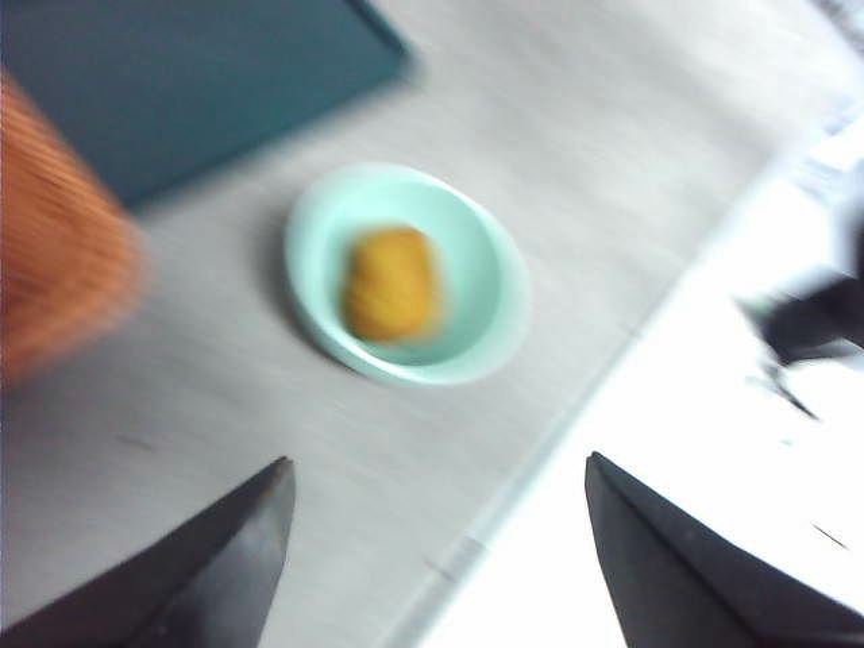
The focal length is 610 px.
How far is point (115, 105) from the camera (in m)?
0.336
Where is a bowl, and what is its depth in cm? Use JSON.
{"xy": [506, 289], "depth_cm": 34.1}
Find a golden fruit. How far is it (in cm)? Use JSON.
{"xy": [393, 282], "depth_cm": 31.7}
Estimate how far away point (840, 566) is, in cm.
43.9
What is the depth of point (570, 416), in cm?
39.1
